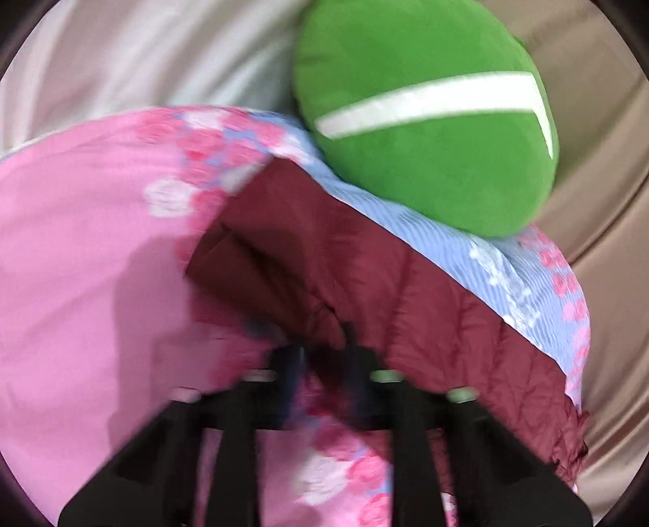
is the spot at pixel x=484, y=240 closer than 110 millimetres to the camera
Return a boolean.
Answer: False
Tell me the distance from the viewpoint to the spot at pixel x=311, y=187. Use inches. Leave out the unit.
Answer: 6.0
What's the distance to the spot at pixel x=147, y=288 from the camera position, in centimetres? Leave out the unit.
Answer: 10.2
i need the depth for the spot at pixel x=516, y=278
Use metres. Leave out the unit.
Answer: 0.216
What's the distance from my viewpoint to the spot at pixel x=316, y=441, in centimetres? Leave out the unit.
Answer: 10.0
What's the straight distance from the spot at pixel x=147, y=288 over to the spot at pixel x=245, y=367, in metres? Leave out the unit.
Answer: 0.062
